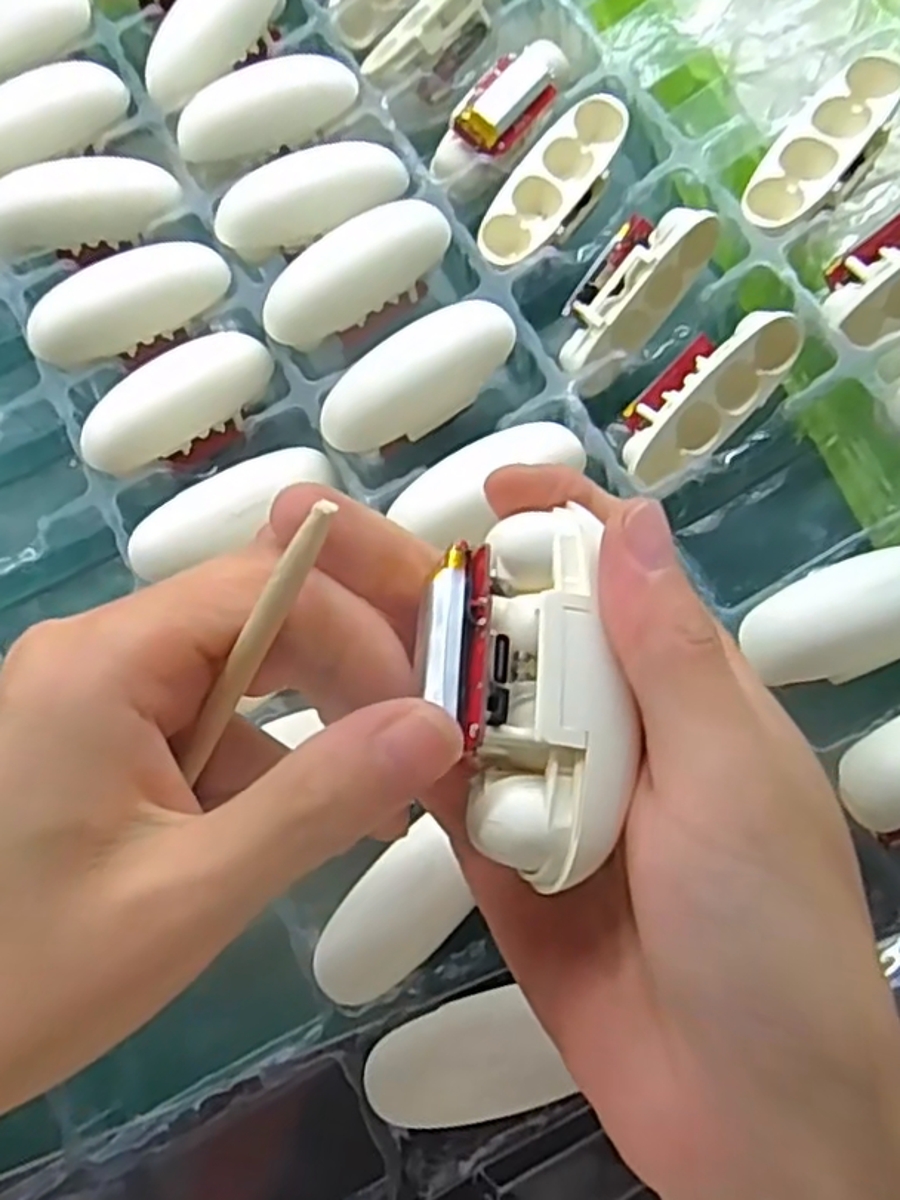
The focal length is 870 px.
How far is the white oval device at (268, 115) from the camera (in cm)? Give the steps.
Endpoints: (177, 138), (357, 78)
Actual size ≈ 6.7 cm
Size in the image = sqrt((357 - 177)^2 + (138 - 78)^2) = 190 px
Depth = focal length * actual size / size in the image = 870 * 6.7 / 190 = 30.7 cm
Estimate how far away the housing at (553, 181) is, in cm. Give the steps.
Endpoints: (621, 100), (491, 263)
Actual size ≈ 6.9 cm
Size in the image = sqrt((621 - 491)^2 + (263 - 100)^2) = 208 px
Depth = focal length * actual size / size in the image = 870 * 6.9 / 208 = 28.9 cm
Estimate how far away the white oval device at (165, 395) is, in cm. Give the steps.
Endpoints: (84, 462), (264, 346)
Actual size ≈ 6.9 cm
Size in the image = sqrt((264 - 84)^2 + (462 - 346)^2) = 214 px
Depth = focal length * actual size / size in the image = 870 * 6.9 / 214 = 28.1 cm
